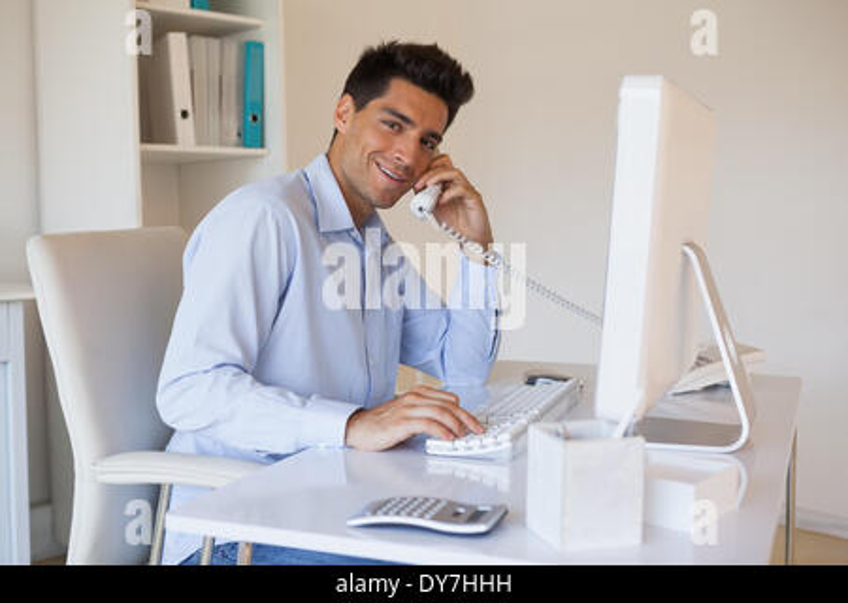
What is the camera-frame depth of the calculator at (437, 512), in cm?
87.8
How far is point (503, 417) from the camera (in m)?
1.31
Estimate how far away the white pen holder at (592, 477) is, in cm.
83.9
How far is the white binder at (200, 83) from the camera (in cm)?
254.1
